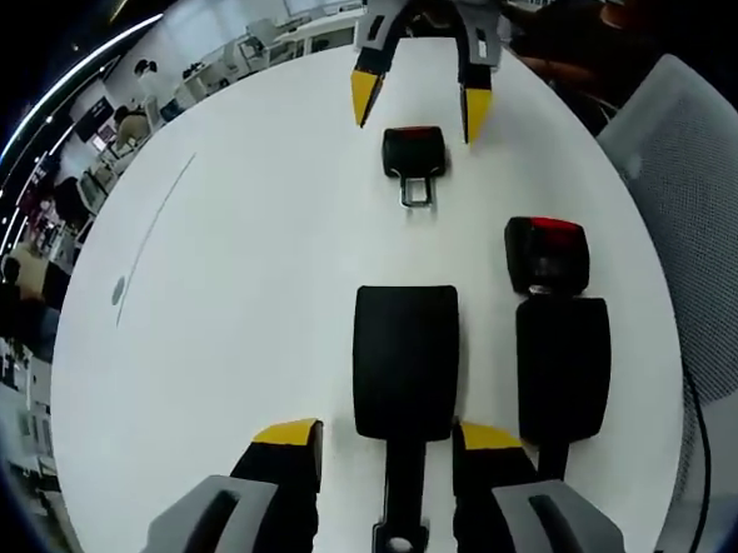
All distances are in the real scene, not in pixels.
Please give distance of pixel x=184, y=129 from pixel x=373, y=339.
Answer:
About 0.597 metres
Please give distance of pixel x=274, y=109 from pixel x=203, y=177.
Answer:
About 0.139 metres
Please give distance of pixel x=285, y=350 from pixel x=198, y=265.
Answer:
About 0.127 metres
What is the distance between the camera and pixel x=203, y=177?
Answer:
About 0.271 metres
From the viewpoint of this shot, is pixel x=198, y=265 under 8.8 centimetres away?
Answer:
No
